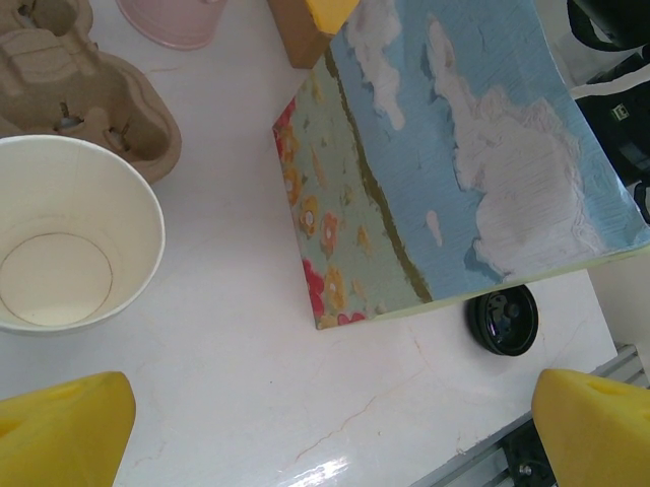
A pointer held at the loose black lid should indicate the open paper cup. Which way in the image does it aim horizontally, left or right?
left
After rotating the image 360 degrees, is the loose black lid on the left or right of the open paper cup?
right
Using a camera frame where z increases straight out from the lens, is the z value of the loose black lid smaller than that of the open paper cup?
no
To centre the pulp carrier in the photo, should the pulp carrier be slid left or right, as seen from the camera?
right
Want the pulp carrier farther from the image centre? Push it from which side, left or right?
right
